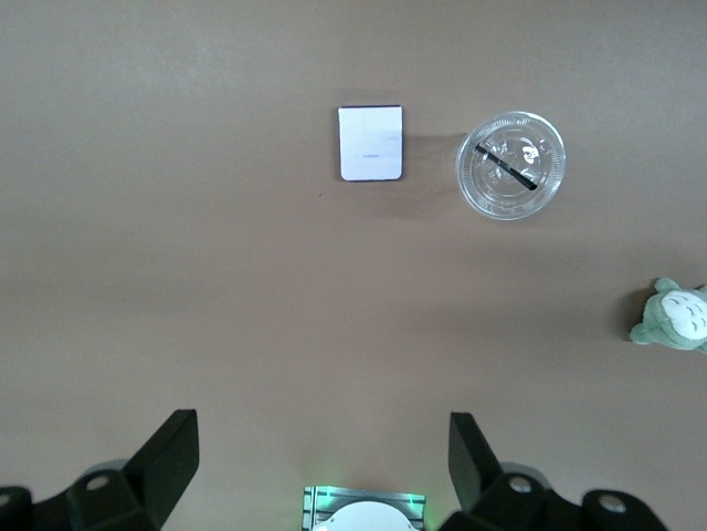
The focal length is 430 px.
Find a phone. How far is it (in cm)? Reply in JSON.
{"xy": [370, 143], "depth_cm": 51.2}
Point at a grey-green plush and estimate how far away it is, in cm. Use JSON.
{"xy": [673, 316], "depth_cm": 51.6}
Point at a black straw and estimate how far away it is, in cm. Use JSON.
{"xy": [510, 165], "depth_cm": 39.8}
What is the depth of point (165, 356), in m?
0.623
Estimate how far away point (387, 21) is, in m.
0.484
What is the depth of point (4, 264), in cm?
58.6
